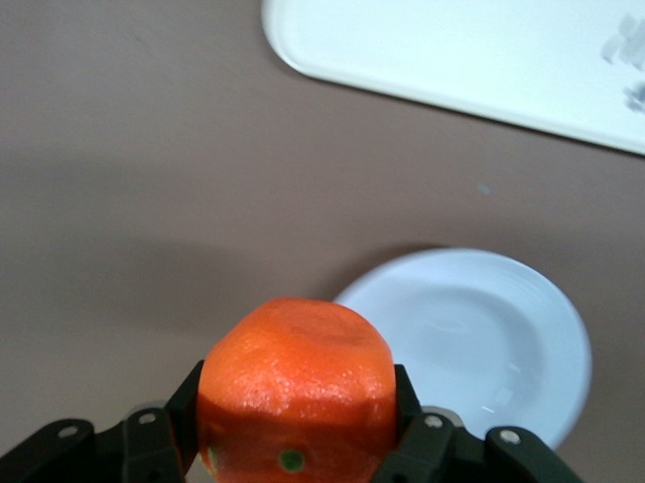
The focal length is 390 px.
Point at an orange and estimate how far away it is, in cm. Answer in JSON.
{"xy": [296, 403], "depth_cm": 11.6}
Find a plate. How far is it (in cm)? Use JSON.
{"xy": [489, 339], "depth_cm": 32.0}
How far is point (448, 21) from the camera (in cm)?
26.3
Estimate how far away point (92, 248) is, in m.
0.304
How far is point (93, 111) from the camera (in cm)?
27.8
